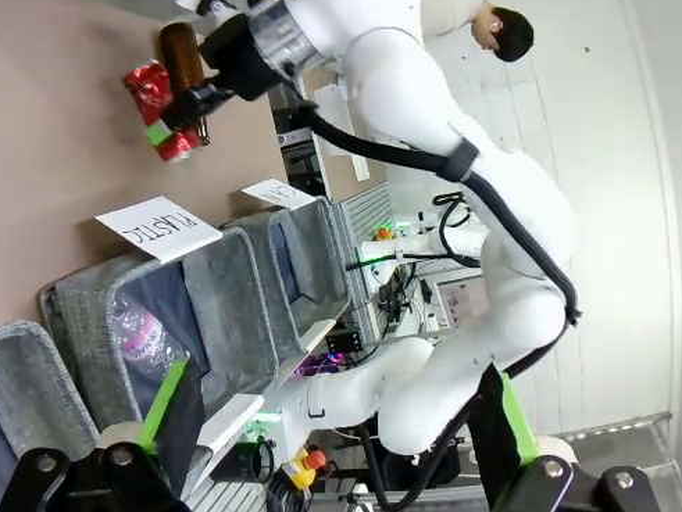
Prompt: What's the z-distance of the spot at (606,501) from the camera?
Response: Approx. 90mm

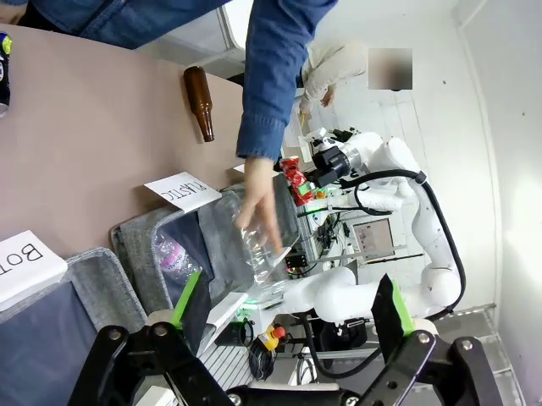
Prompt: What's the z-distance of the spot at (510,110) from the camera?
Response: Approx. 1870mm

